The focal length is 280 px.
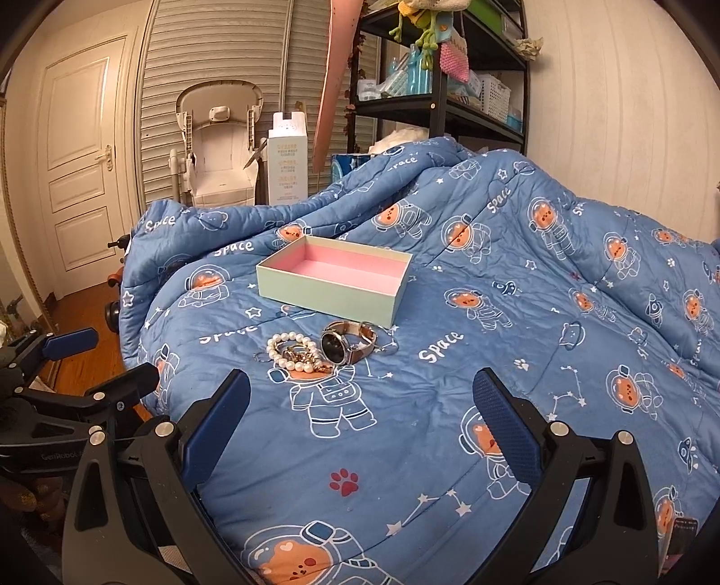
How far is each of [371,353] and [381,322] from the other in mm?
52

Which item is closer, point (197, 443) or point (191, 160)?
point (197, 443)

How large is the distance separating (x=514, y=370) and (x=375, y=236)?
1.200 ft

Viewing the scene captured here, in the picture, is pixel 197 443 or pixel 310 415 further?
pixel 310 415

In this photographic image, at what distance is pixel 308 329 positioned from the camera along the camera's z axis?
1.101 feet

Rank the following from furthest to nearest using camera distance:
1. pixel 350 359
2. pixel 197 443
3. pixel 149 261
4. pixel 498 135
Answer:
pixel 498 135
pixel 149 261
pixel 350 359
pixel 197 443

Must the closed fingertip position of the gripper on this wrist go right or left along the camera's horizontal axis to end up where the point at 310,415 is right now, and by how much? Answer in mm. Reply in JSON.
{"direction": "left", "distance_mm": 43}

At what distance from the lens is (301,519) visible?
0.135 meters

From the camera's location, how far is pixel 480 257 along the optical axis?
50.3 centimetres

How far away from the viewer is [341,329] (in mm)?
331

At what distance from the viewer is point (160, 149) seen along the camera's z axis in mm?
1064

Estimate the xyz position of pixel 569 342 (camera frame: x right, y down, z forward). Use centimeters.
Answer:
(30.1, 7.5, 30.7)

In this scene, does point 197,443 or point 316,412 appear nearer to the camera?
point 197,443

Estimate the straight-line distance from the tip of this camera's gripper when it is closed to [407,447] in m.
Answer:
0.121

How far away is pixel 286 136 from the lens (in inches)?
26.37

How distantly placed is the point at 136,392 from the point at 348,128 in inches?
48.50

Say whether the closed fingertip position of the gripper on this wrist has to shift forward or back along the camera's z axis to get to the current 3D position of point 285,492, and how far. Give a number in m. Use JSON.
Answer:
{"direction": "forward", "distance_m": 0.022}

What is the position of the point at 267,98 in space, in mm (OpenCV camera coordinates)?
(-548, -1141, 1290)

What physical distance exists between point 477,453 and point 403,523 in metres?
0.089

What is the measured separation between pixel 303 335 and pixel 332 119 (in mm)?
945

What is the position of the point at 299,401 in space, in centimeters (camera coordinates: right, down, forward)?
(-5.5, 10.0, 23.3)

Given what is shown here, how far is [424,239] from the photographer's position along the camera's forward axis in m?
0.531

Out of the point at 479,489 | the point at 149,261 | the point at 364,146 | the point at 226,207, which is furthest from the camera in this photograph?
the point at 364,146

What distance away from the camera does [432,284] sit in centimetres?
46.0

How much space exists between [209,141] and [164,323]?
131.1 cm

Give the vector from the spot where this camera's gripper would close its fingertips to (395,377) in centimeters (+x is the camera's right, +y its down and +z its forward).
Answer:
(3.7, 5.3, 14.5)

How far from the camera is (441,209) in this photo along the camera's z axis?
0.513 meters
